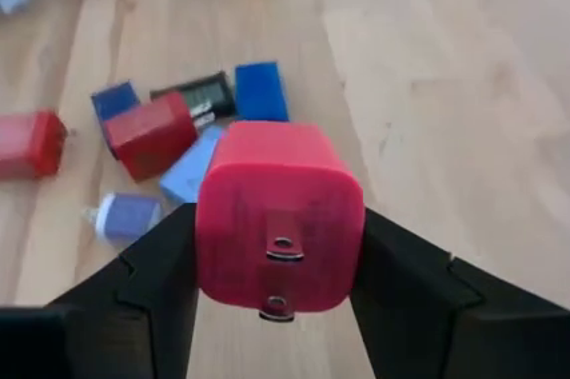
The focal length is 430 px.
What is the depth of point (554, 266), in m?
0.232
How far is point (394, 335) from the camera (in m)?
0.075
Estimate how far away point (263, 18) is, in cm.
39.6
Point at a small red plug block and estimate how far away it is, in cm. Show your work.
Pixel: (279, 215)
Edge pixels: (196, 210), (362, 232)
Span in the image = √((362 - 196)² + (232 - 210)²) = 167 px
Physical span ≈ 3.3 cm
Distance from the camera = focal length × physical span / span in the image = 430 × 3.3 / 167 = 8.5 cm
